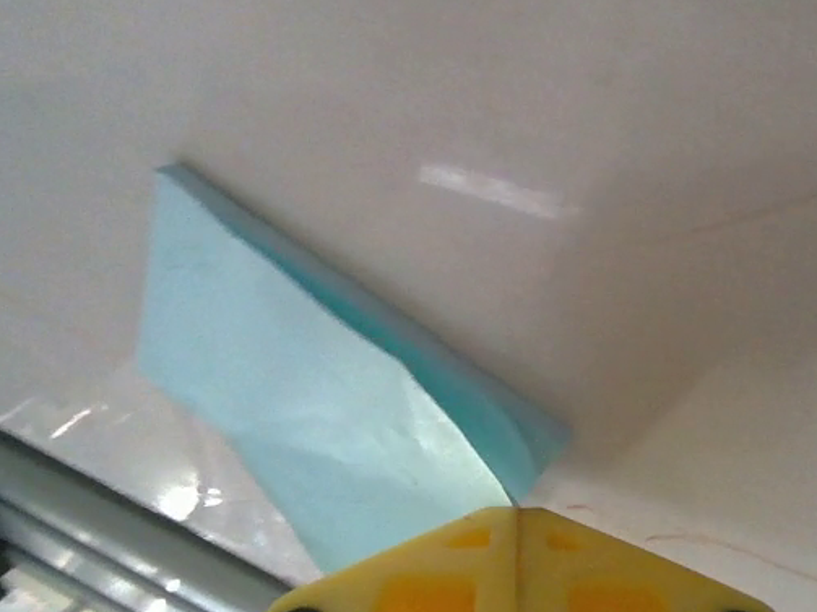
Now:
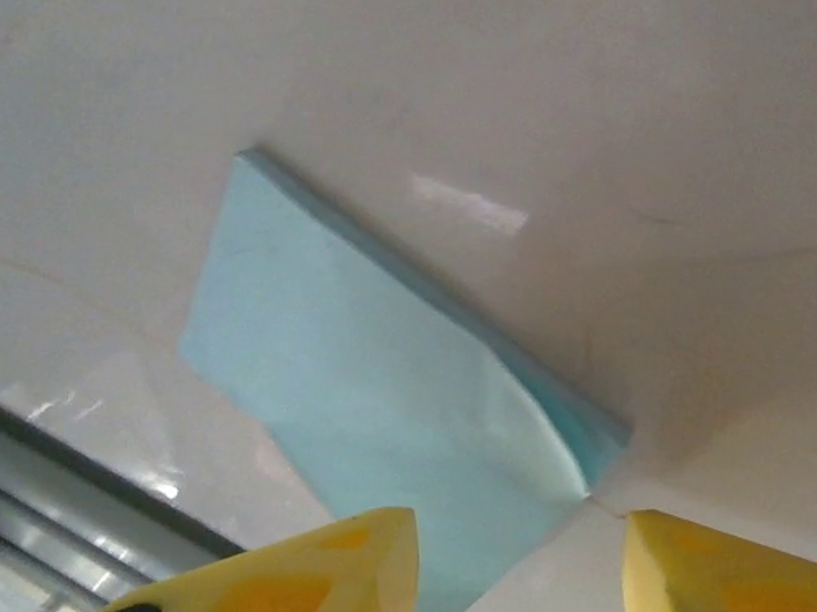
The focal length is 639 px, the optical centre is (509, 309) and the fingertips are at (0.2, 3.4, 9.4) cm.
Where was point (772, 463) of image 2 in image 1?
[710, 449]
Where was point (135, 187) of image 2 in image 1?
[71, 208]
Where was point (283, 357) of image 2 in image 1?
[230, 371]
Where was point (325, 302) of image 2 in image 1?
[257, 316]
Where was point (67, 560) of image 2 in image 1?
[97, 576]
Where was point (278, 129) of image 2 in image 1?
[196, 142]
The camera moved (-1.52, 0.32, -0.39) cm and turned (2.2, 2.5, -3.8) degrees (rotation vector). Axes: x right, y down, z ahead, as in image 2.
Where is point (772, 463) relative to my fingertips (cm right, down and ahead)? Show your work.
In image 1: (710, 449)
Lens distortion: small
With the camera's turn undone = (710, 449) rotated by (-2.2, -2.5, 3.8) degrees = (671, 485)
Parallax in x = 671 - 772 = -101 px
Pixels from centre = 671 - 509 = 162 px
Depth = (focal length · move right - pixels from centre · move ahead) / parallax = (639 · (-1.52) - 162 · (-0.39)) / (-101) = (-971.28 - (-63.18)) / (-101) = -908.1 / (-101) = 9.0 cm
Right of the camera = (x - centre x) · depth / focal length = (772 - 509) · 9.0 / 639 = 3.7 cm
Down from the camera = (y - centre y) · depth / focal length = (463 - 309) · 9.0 / 639 = 2.2 cm
From the fingertips = (right, down, depth) - fingertips = (3.7, 2.2, 9.0) - (0.2, 3.4, 9.4) = (3.5, -1.2, -0.4) cm
Between the fingers? maybe
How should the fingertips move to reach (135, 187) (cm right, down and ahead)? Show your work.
In image 1: (71, 208)
Lens distortion: small
With the camera's turn undone = (71, 208) rotated by (-2.2, -2.5, 3.8) degrees = (39, 200)
Parallax in x = 39 - 135 = -96 px
Pixels from centre = 39 - 509 = -470 px
Depth = (focal length · move right - pixels from centre · move ahead) / parallax = (639 · (-1.52) - (-470) · (-0.39)) / (-96) = (-971.28 - 183.3) / (-96) = -1154.58 / (-96) = 12.0 cm
Right of the camera = (x - centre x) · depth / focal length = (135 - 509) · 12.0 / 639 = -7.0 cm
Down from the camera = (y - centre y) · depth / focal length = (187 - 309) · 12.0 / 639 = -2.3 cm
From the fingertips = (right, down, depth) - fingertips = (-7.0, -2.3, 12.0) - (0.2, 3.4, 9.4) = (-7.2, -5.7, 2.6) cm
Between the fingers? no
